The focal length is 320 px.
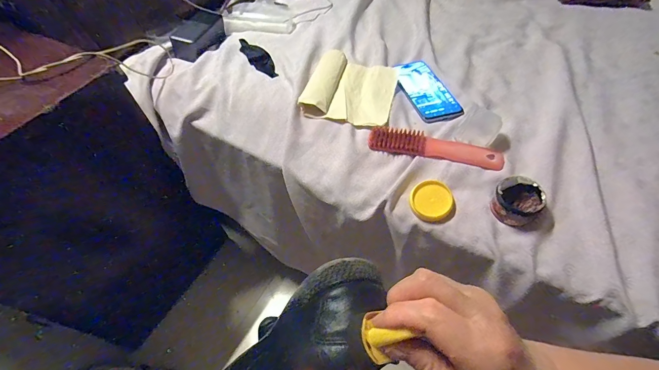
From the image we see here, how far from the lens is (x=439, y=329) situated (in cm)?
18.6

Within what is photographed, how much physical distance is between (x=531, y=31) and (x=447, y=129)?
0.394 metres

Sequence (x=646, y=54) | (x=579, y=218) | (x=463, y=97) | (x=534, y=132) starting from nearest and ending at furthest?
(x=579, y=218)
(x=534, y=132)
(x=463, y=97)
(x=646, y=54)

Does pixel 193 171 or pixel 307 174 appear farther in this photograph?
pixel 193 171

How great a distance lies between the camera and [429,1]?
0.778 metres

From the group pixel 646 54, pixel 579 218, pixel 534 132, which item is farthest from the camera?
pixel 646 54

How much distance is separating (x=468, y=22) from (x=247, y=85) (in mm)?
521

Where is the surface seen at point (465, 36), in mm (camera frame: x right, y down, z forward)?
(289, -316, 670)

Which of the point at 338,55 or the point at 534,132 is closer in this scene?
the point at 534,132

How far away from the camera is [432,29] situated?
2.283 ft

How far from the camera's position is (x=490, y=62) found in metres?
0.596

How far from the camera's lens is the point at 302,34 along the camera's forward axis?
68.5 centimetres

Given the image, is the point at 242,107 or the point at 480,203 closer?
the point at 480,203

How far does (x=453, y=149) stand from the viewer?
471 millimetres

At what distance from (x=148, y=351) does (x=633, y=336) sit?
82.8 cm

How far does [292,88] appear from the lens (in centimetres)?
54.0

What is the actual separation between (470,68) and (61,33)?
0.750m

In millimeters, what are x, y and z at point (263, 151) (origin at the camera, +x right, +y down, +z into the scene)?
(-107, -54, 513)

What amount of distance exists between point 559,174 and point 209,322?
80.3cm

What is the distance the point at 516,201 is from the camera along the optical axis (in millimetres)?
414

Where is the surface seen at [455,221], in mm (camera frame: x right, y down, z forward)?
(167, 49, 418)

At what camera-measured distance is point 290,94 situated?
0.531 meters

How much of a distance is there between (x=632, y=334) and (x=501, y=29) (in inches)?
24.11
